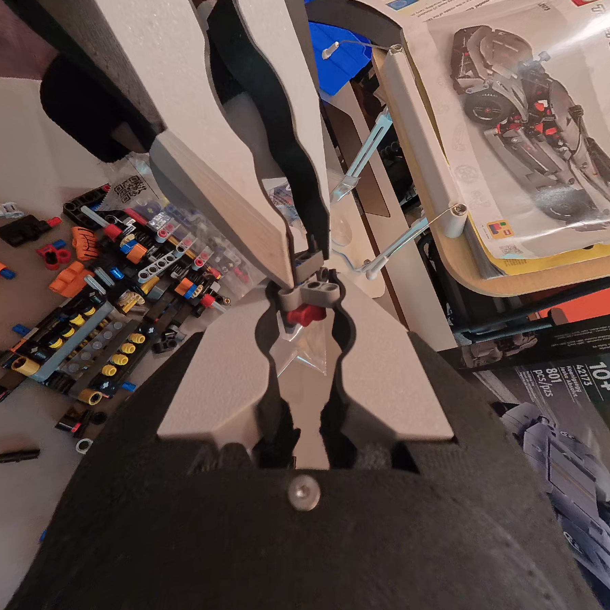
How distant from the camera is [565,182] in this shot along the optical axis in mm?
229

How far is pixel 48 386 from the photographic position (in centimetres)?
15.7

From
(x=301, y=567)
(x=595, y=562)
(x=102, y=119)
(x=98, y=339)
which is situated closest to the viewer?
(x=301, y=567)

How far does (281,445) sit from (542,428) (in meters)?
0.322

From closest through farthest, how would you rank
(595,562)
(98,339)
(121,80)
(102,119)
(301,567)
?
(301,567) < (121,80) < (102,119) < (98,339) < (595,562)

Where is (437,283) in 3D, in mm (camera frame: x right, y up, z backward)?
(633, 104, -1294)

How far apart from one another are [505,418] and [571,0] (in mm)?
451

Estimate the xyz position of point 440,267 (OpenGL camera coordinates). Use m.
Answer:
(0.625, 0.172, -1.248)

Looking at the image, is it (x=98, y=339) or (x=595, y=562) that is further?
(x=595, y=562)

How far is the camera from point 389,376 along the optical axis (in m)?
0.077

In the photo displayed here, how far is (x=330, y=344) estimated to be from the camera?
334mm

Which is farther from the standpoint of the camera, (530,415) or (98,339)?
(530,415)

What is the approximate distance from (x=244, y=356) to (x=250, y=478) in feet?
0.121

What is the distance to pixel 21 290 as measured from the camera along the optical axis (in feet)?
0.581

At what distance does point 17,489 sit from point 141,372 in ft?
0.265

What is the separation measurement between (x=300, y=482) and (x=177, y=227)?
21.6cm

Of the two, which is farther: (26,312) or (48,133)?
(48,133)

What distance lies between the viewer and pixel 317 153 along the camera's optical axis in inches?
4.31

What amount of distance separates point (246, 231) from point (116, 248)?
16.7 centimetres

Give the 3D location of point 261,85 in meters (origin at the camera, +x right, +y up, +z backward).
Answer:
(-0.016, 0.081, -0.100)

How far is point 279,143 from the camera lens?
108mm

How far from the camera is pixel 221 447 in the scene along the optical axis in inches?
2.51

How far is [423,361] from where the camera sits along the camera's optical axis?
0.270ft
